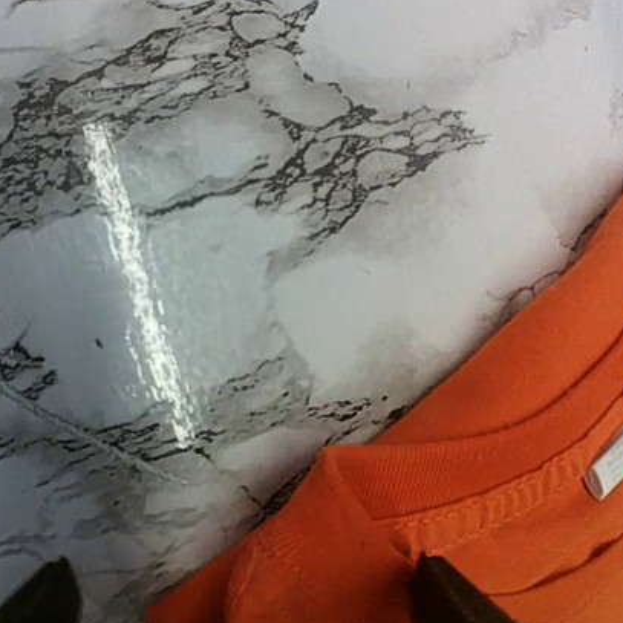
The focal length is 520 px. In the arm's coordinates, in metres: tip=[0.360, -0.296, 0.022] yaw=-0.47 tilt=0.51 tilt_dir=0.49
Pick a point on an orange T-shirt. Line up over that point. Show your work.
Orange T-shirt: pixel (472, 481)
Where the gripper would land: (244, 591)
Offset right in the image ≈ 0.049 m
Offset up in the image ≈ 0.018 m
Image right, in the arm's axes = (cos(yaw), sin(yaw)) = (cos(-0.47), sin(-0.47)) = (0.892, -0.453)
Image up, in the arm's axes = (-sin(yaw), cos(yaw)) = (0.453, 0.892)
Move = offset right × image right + offset up × image up = 0.049 × (0.892, -0.453) + 0.018 × (0.453, 0.892) = (0.052, -0.006) m
New position = tip + move = (0.360, -0.296) + (0.052, -0.006) = (0.412, -0.302) m
Length of the move = √(0.052² + (-0.006)²) = 0.052 m
Lined up to begin with (within 0.02 m)? 0.052 ≥ 0.02, so no
